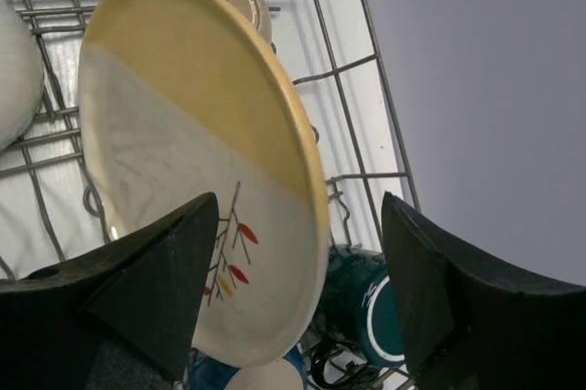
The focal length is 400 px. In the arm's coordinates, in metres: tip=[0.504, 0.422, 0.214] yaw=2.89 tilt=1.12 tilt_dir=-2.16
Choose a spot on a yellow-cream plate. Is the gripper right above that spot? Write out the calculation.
Yellow-cream plate: pixel (184, 166)
Going straight down, the gripper lands at: (247, 204)
Gap right in the image ≈ -0.019 m
Gap up in the image ≈ 0.020 m
Image right, in the arm's axes = (cos(yaw), sin(yaw)) = (cos(2.89), sin(2.89)) = (-0.969, 0.249)
Image up, in the arm's axes = (-sin(yaw), cos(yaw)) = (-0.249, -0.969)
Move = gap right * image right + gap up * image up = -0.019 * (-0.969, 0.249) + 0.020 * (-0.249, -0.969) = (0.013, -0.024) m
Goal = tip + move = (0.504, 0.422) + (0.013, -0.024) = (0.517, 0.398) m
Distance to move = sqrt(0.013^2 + (-0.024)^2) = 0.027 m
Lined up (within 0.02 m)? 0.027 >= 0.02, so no
